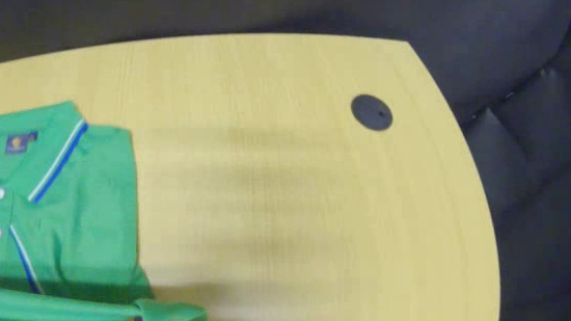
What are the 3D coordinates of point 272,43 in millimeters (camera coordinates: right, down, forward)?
(-6, -177, 432)

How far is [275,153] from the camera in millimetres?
345

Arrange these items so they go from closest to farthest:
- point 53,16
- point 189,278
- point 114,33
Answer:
point 189,278
point 53,16
point 114,33

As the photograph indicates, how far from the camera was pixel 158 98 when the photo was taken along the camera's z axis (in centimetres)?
35.1

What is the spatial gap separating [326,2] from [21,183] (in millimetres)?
442

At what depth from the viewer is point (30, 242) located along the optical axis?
23.1cm

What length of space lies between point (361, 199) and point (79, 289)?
0.940ft

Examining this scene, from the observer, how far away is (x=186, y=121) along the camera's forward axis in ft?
1.12

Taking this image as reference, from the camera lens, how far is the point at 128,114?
332 mm

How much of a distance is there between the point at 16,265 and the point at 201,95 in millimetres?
286

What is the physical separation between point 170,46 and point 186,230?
10.74 inches

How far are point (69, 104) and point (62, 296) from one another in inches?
9.39

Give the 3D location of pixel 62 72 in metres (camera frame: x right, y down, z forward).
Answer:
(-0.271, -0.137, 0.344)

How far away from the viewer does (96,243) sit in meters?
0.25

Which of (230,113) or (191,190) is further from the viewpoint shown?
(230,113)

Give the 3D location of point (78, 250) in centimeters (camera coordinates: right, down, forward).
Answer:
(-17.7, 9.2, 24.2)

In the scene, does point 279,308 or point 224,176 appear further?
point 224,176

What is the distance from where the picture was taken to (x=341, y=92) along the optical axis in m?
0.41

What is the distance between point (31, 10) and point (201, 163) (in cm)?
29.4

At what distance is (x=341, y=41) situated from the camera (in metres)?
0.46

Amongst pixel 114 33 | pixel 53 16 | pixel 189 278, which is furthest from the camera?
pixel 114 33

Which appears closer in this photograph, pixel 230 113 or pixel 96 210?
pixel 96 210

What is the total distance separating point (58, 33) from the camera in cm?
32.6
